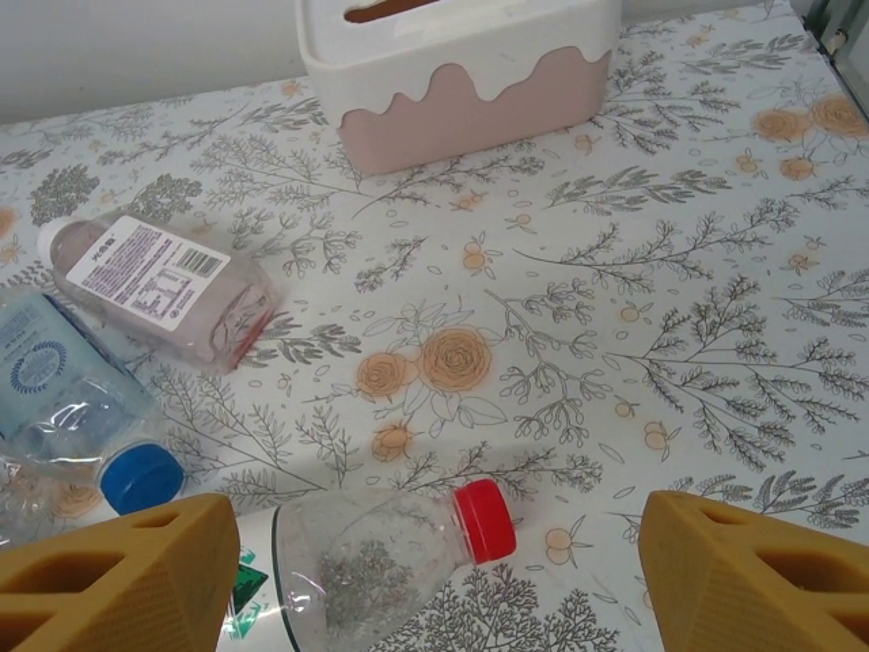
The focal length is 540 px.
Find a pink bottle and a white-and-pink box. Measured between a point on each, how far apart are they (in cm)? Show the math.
Pink bottle: pixel (185, 298), depth ~ 28.8 cm
White-and-pink box: pixel (421, 80), depth ~ 30.7 cm
Gap in the image plane ~ 17.9 cm
Depth gap = 30.7 - 28.8 = 1.9 cm
Straight-line distance = sqrt(gap in the image plane**2 + depth gap**2) = sqrt(17.9**2 + 1.9**2) = 18.0 cm
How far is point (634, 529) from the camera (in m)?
0.23
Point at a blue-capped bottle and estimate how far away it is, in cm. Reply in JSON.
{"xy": [76, 414], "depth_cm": 25.2}
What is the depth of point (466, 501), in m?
0.22
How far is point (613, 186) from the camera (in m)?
0.33
